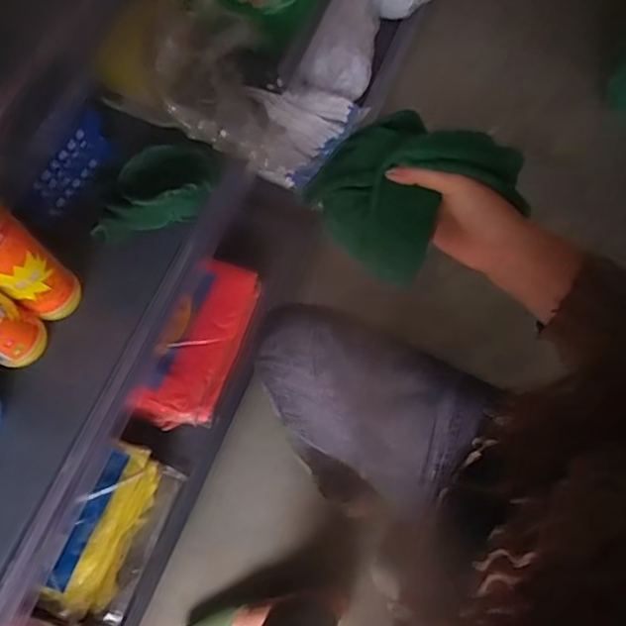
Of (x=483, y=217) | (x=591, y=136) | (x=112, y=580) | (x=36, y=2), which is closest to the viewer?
(x=483, y=217)

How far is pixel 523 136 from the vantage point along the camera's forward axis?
1.13 meters

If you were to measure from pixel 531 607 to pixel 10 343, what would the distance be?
49.0 cm

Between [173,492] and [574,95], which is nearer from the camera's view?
[173,492]

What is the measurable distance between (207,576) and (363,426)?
54.6cm

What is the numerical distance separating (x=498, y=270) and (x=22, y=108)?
1.600 feet

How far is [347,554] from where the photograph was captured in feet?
2.89

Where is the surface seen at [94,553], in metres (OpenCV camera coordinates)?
(-0.271, 0.298, 0.699)

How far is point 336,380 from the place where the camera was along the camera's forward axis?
0.54 meters

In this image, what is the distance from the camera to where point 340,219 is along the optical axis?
0.48m

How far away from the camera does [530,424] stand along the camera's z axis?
0.53 meters

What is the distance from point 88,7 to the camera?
552mm

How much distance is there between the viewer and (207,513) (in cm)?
96.0

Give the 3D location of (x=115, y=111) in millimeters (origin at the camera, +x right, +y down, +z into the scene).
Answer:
(-224, -228, 637)

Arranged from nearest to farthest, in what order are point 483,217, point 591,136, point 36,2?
point 483,217 < point 36,2 < point 591,136

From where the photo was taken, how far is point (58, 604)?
67.6 centimetres

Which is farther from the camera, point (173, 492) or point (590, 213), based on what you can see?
point (590, 213)

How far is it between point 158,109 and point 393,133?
1.005ft

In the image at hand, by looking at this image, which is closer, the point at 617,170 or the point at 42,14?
the point at 42,14

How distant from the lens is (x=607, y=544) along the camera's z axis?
246mm

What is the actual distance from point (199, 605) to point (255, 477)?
0.21 metres

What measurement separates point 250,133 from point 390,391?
0.30m

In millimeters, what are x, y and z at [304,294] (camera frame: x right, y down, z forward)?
(-17, -36, 1121)
